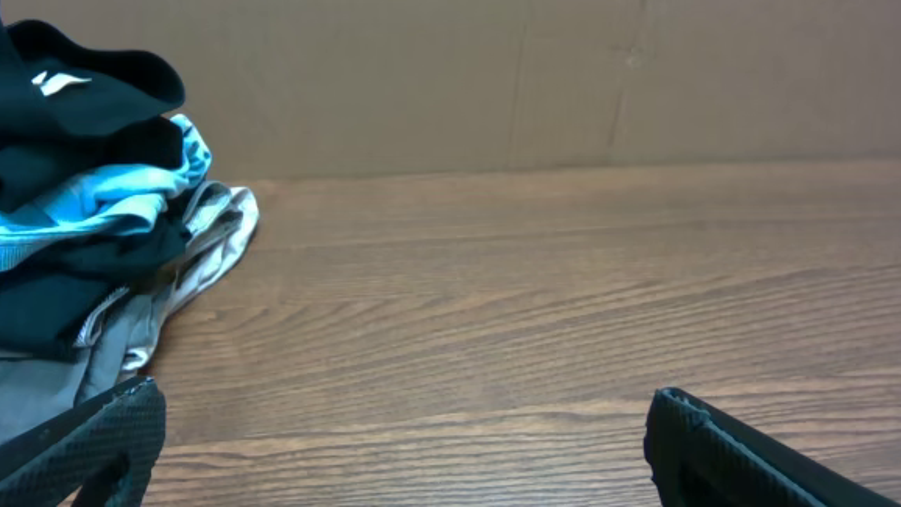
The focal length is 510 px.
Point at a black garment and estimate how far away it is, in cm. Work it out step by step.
Location: (44, 295)
Edges: (37, 253), (76, 337)
Size in pixels = sqrt((76 - 37)**2 + (337 - 253)**2) = 93 px
Actual size ~ 5.0 cm
Distance = focal length * actual size / size in pixels = 510 * 5.0 / 93 = 27.4 cm
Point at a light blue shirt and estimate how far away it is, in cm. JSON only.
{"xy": [111, 202], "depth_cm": 30.4}
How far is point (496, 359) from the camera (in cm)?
35.3
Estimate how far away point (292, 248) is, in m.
0.476
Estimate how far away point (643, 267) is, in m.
0.461
